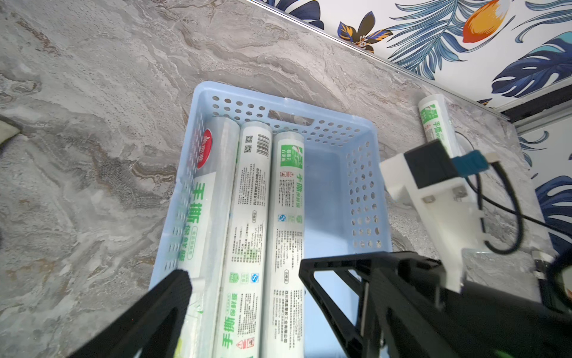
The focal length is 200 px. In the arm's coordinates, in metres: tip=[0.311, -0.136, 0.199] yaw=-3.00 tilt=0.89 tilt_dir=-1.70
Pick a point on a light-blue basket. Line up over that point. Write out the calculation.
Light-blue basket: pixel (346, 228)
Going straight down, the gripper lands at: (242, 265)
Offset right in the picture: about 0.166 m
Offset up in the picture: about 0.046 m
Picture right, in the arm's axes = (cos(yaw), sin(yaw)) = (cos(-3.00), sin(-3.00)) = (-0.990, -0.141)
Picture up, in the arm's axes = (-sin(yaw), cos(yaw)) = (0.141, -0.990)
Move = offset right * picture right + offset up * picture up = 0.166 * (-0.990, -0.141) + 0.046 * (0.141, -0.990) = (-0.158, -0.069) m
Goal = tip + move = (0.311, -0.136) + (-0.158, -0.069) = (0.153, -0.205) m
Length of the move = sqrt((-0.158)^2 + (-0.069)^2) = 0.172 m
Already lined up (within 0.02 m)? 0.172 >= 0.02, so no
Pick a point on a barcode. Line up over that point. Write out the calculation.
Barcode: pixel (263, 143)
Going straight down, the gripper lands at: (242, 265)
Offset right in the picture: about 0.018 m
Offset up in the picture: about 0.141 m
Picture right, in the arm's axes = (cos(yaw), sin(yaw)) = (cos(-3.00), sin(-3.00)) = (-0.990, -0.141)
Picture up, in the arm's axes = (-sin(yaw), cos(yaw)) = (0.141, -0.990)
Move = offset right * picture right + offset up * picture up = 0.018 * (-0.990, -0.141) + 0.141 * (0.141, -0.990) = (0.002, -0.142) m
Goal = tip + move = (0.311, -0.136) + (0.002, -0.142) = (0.313, -0.278) m
Length of the move = sqrt(0.002^2 + (-0.142)^2) = 0.142 m
Already lined up (within 0.02 m)? 0.142 >= 0.02, so no
